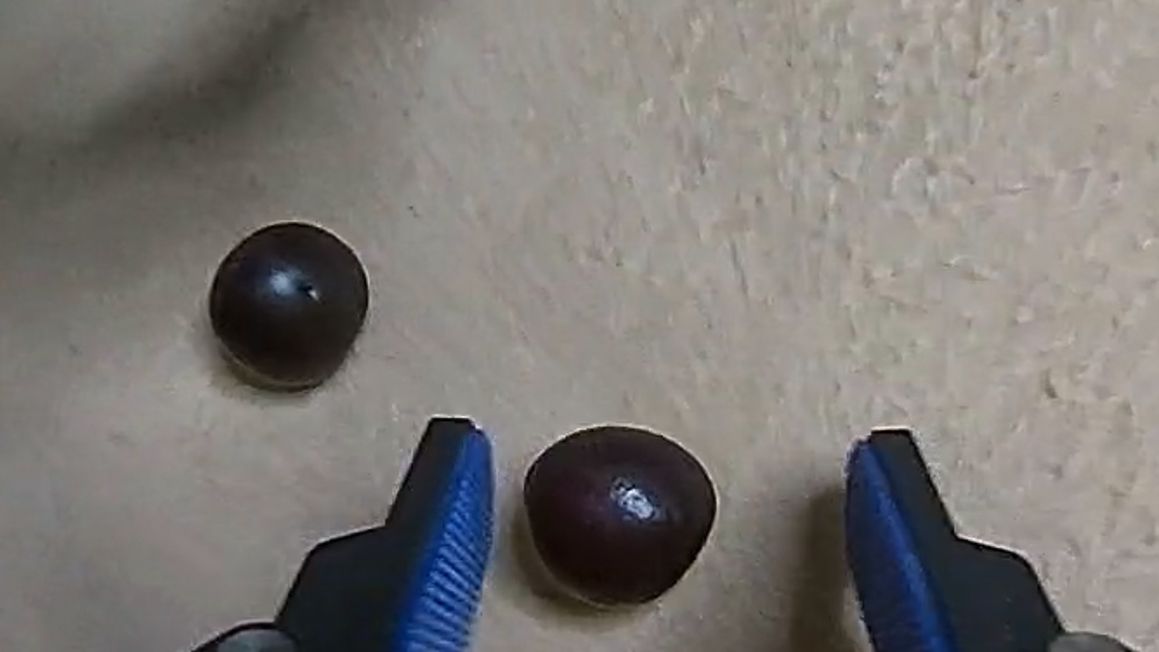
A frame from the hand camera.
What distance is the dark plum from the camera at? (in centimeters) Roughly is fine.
About 12 centimetres
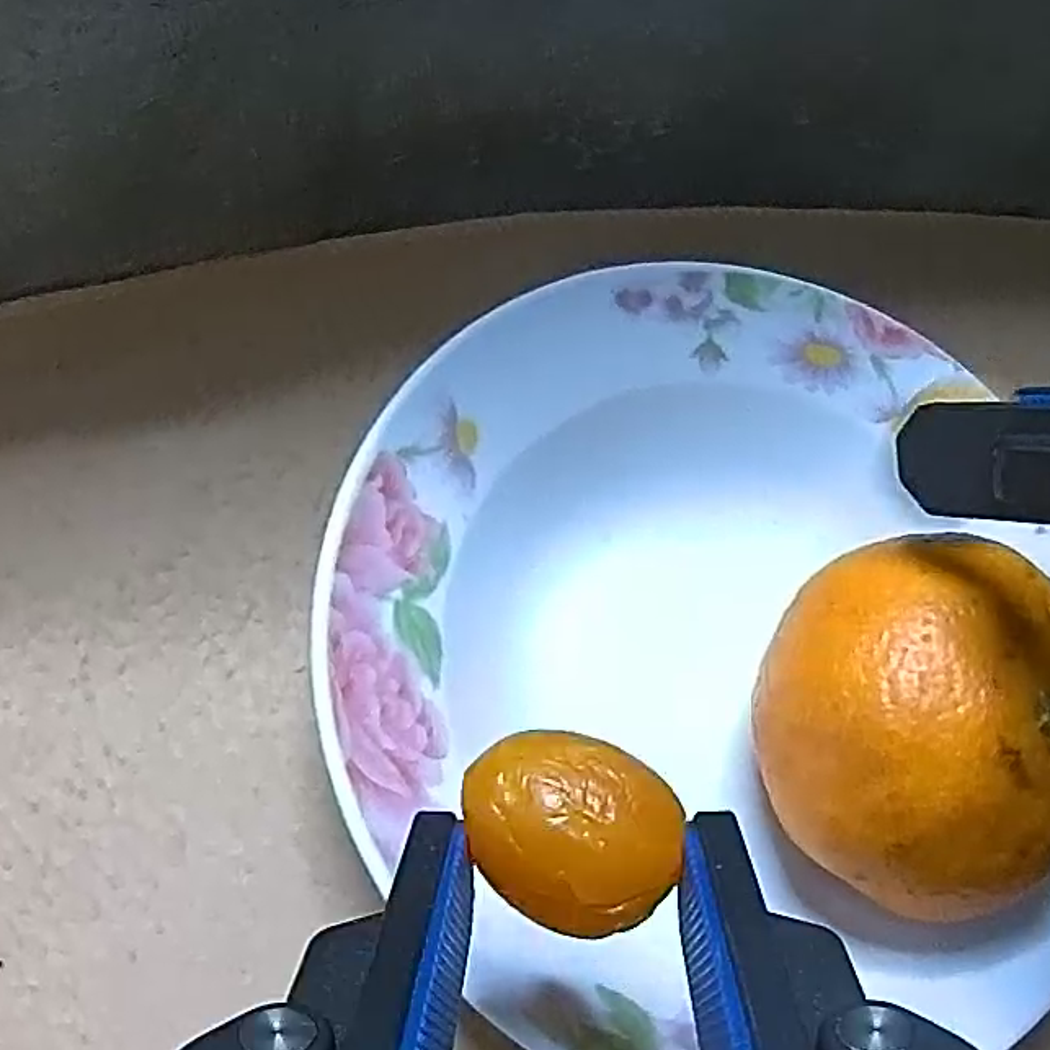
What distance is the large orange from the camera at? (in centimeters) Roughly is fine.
About 15 centimetres
